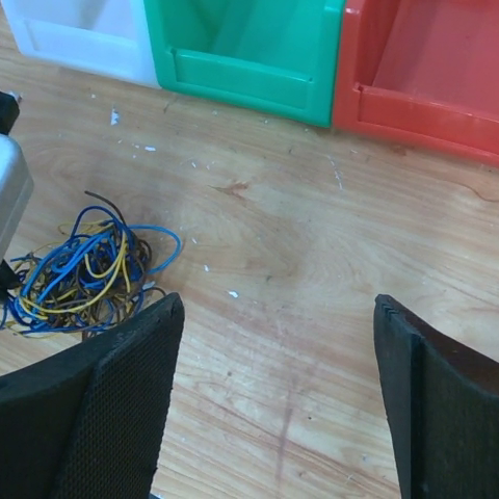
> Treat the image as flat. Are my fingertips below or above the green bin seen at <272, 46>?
below
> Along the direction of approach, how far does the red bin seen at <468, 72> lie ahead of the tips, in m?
roughly 0.187 m
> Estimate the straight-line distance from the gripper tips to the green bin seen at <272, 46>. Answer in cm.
roughly 23.2 cm
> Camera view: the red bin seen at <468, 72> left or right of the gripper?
right
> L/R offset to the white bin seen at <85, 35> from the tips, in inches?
left: 5.4 in
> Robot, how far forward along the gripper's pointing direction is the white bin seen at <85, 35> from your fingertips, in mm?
roughly 219 mm
